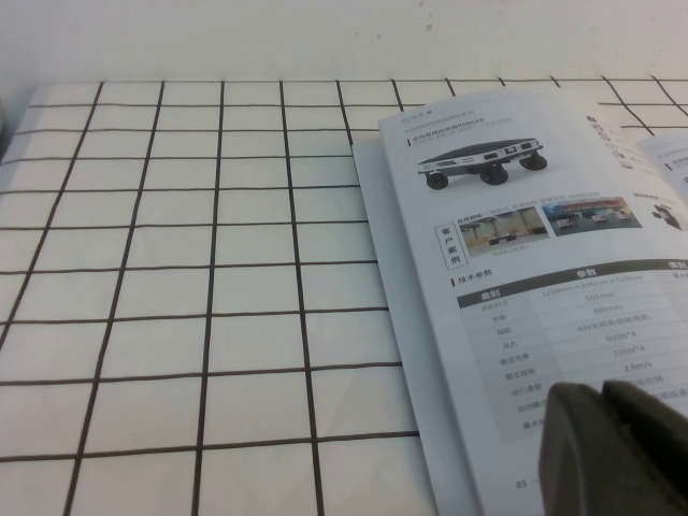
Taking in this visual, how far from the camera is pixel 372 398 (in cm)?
30.7

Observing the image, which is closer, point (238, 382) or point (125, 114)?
point (238, 382)

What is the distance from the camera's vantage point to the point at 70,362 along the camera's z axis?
1.035 ft

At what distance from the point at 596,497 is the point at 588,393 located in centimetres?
3.1

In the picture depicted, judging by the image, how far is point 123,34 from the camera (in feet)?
1.626

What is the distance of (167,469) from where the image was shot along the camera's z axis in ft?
0.902

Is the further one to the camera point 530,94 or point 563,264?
point 530,94

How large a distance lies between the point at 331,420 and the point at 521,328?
0.313 feet

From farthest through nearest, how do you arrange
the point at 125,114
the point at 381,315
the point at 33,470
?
1. the point at 125,114
2. the point at 381,315
3. the point at 33,470

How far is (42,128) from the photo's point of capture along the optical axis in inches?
18.65

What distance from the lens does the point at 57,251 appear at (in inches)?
14.79

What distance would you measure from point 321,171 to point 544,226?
0.175 meters

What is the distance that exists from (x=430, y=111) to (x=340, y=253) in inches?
4.88

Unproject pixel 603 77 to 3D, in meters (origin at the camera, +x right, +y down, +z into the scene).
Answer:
(0.233, -0.168, 0.579)

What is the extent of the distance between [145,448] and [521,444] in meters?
0.159

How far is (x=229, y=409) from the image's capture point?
29.9cm

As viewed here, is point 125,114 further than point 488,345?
Yes

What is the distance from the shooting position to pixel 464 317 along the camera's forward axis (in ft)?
1.003

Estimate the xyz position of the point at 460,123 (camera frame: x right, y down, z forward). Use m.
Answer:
(0.077, -0.092, 0.413)

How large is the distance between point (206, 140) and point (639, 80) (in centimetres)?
38.9

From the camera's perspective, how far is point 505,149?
15.14 inches

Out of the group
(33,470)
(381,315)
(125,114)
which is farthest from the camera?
(125,114)

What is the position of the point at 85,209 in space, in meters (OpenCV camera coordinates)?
(-0.158, -0.036, 0.406)
